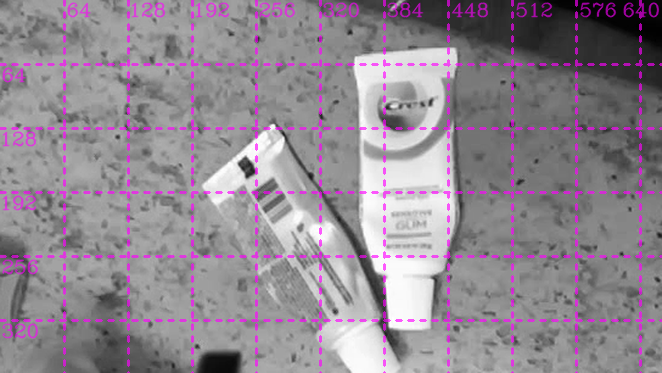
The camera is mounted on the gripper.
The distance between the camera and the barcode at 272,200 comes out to 33.3 cm.
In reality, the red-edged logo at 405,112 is 3.1 cm wide.
